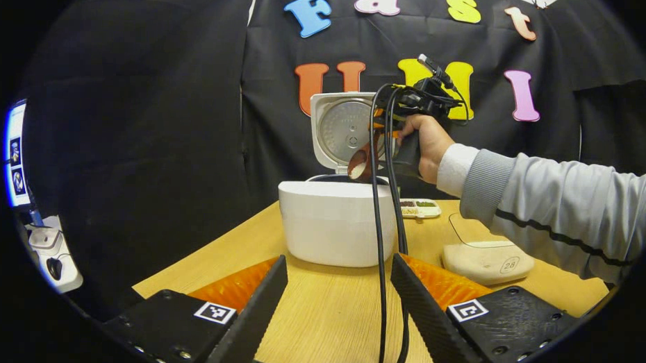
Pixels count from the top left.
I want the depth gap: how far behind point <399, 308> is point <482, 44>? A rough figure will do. 369 mm
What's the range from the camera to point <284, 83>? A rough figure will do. 926 mm
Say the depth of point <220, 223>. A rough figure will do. 965 mm
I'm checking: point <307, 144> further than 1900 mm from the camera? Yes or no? No
